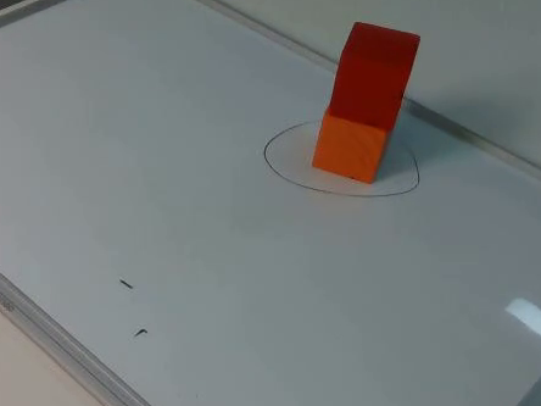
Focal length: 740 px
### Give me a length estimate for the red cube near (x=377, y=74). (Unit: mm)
68 mm

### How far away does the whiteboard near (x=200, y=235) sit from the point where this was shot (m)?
0.538 m

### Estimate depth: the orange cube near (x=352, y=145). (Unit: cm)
56.5 cm

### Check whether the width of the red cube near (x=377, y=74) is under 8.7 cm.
yes

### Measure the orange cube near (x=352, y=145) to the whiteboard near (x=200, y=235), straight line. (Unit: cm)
13.6 cm

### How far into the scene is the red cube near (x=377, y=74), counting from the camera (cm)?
52.3 cm

